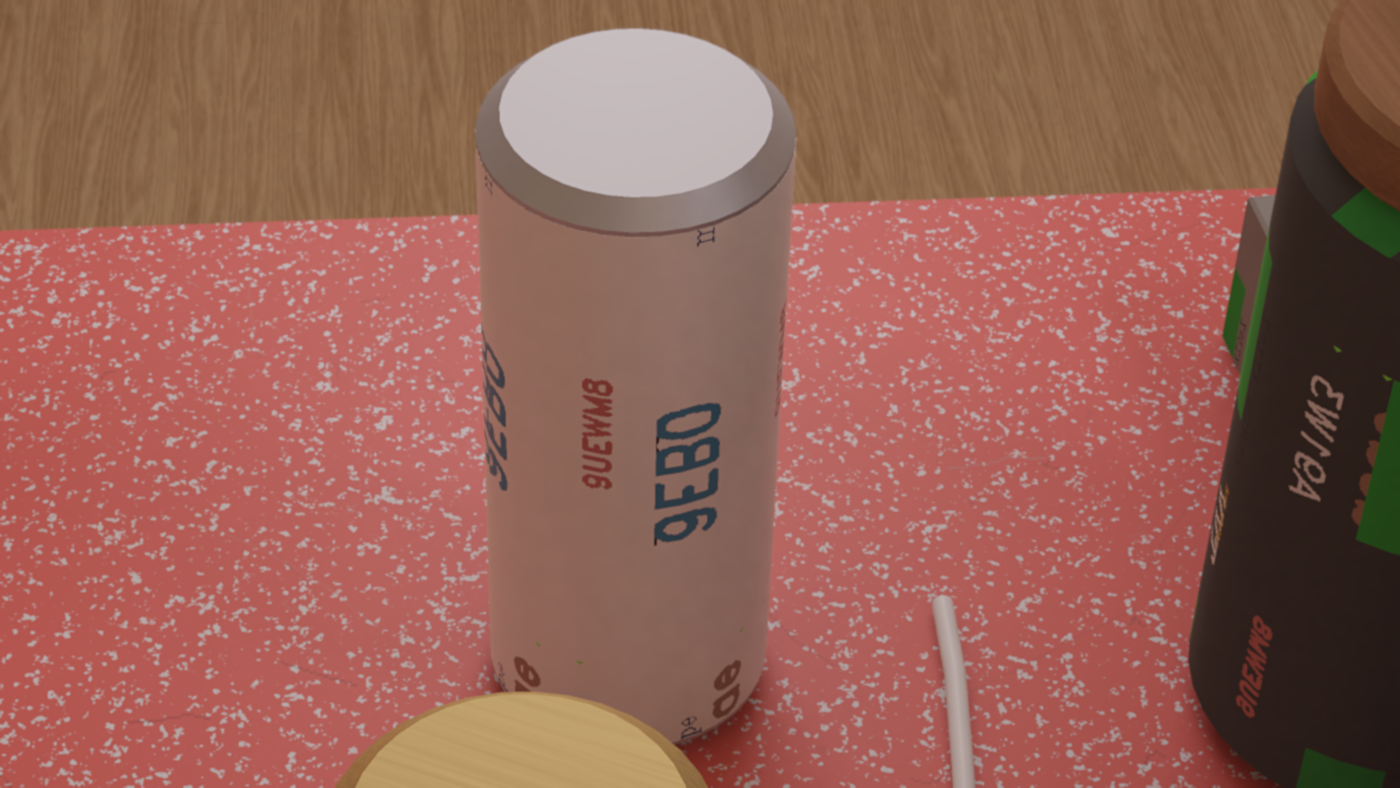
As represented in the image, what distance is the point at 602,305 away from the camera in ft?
1.667

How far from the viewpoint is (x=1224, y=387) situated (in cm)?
66.7

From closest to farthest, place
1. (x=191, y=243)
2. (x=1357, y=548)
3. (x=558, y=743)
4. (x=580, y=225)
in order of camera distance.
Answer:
(x=558, y=743)
(x=580, y=225)
(x=1357, y=548)
(x=191, y=243)

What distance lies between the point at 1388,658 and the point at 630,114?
0.164 metres

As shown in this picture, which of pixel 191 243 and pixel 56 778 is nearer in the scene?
pixel 56 778

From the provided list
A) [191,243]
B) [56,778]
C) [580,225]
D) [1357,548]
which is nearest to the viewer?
[580,225]

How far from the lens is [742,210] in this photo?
1.649 ft

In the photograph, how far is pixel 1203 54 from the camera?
2.331 metres

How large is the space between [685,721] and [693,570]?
0.040 metres

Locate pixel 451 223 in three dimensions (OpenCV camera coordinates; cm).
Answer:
(-5.6, -3.8, 70.0)

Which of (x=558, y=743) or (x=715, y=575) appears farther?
(x=715, y=575)

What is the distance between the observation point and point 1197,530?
63.5 centimetres

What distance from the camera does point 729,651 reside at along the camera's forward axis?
576mm

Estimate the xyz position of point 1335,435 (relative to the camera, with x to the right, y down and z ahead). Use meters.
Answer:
(0.106, 0.007, 0.522)

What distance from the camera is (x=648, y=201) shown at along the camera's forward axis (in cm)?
49.8

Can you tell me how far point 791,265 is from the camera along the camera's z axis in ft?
2.272

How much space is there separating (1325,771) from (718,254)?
0.157m

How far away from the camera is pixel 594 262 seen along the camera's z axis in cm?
50.2

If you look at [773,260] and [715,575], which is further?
[715,575]

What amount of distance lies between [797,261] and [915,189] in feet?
4.992

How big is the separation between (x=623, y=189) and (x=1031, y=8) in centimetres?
190.5

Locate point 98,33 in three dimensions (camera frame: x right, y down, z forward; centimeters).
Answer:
(-44.6, -26.7, 231.5)

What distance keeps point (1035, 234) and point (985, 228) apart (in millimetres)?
11
